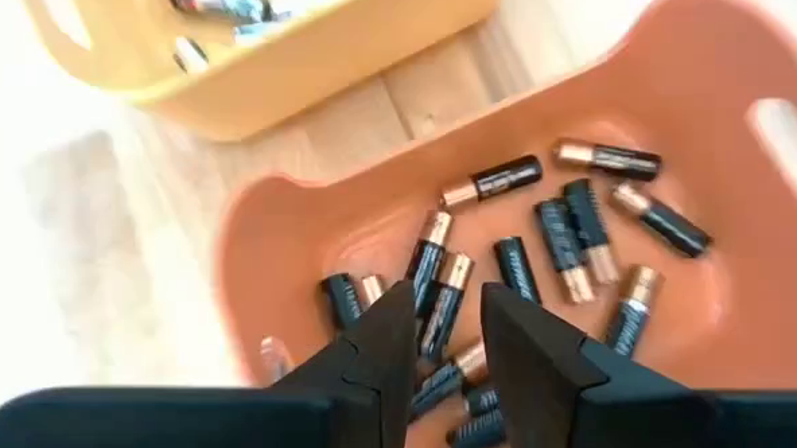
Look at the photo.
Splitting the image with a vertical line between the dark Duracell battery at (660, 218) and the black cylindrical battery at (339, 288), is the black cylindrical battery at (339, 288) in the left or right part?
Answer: left
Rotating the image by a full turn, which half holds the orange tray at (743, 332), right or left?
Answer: right
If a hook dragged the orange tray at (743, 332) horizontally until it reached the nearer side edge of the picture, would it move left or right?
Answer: right
